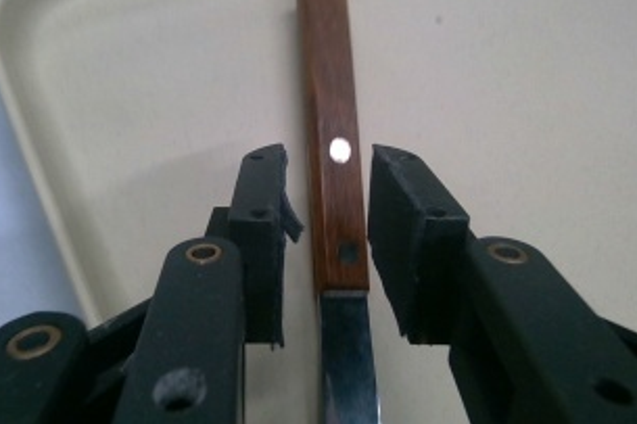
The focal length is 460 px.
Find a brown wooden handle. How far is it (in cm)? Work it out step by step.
Location: (333, 122)
Edges: (307, 136), (357, 133)
Size in the image = sqrt((357 - 307)**2 + (136 - 133)**2) = 50 px
Actual size ~ 1.3 cm
Distance = focal length * actual size / size in the image = 460 * 1.3 / 50 = 12.0 cm
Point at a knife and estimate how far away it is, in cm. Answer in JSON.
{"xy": [351, 408], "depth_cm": 9.2}
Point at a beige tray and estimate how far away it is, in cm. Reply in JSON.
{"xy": [537, 34], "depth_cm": 18.3}
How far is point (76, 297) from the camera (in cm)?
10.4
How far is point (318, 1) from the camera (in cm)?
14.0
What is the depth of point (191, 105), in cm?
13.1
